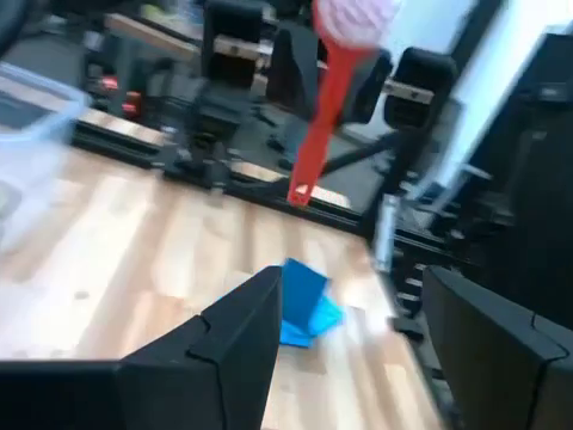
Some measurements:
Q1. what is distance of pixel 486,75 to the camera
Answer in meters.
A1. 3.050

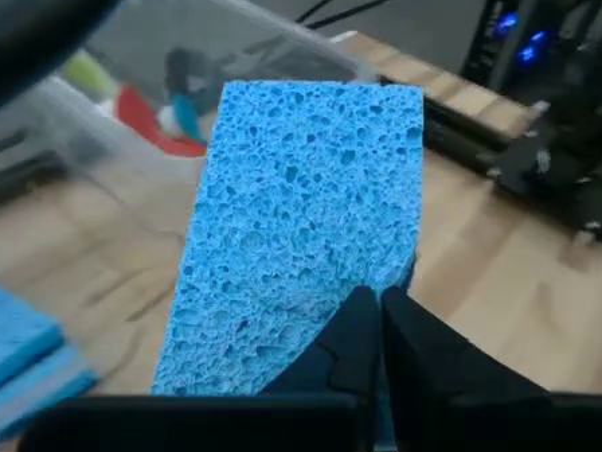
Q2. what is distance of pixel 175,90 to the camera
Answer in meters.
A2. 0.482

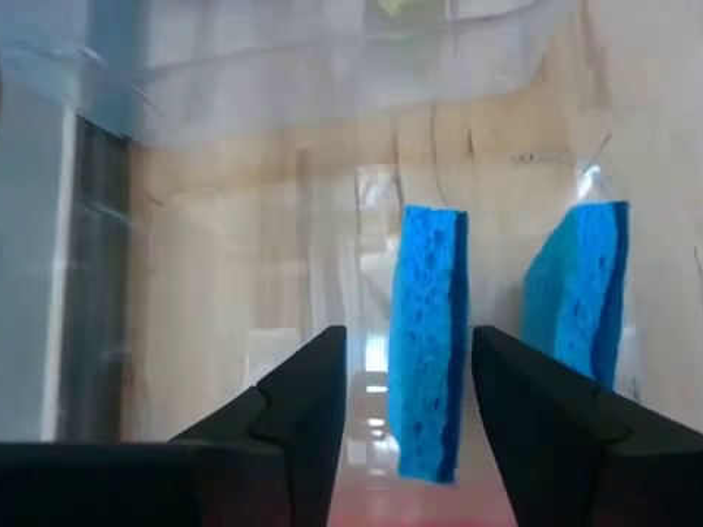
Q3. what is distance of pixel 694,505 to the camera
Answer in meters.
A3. 0.042

